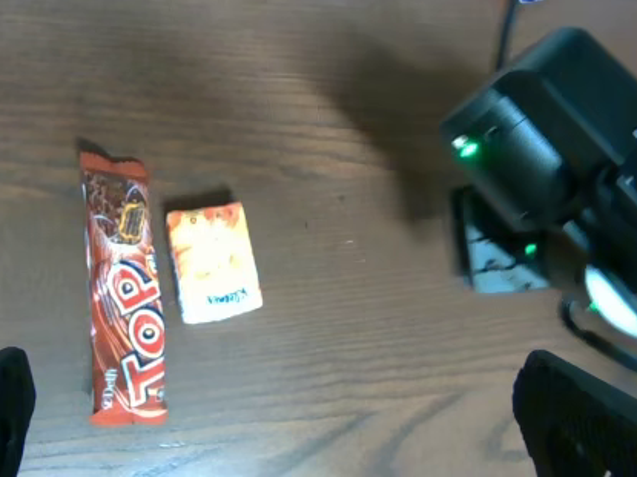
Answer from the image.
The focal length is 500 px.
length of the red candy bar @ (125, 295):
17.3 cm
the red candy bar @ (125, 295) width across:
4.4 cm
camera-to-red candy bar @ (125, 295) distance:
32.1 cm
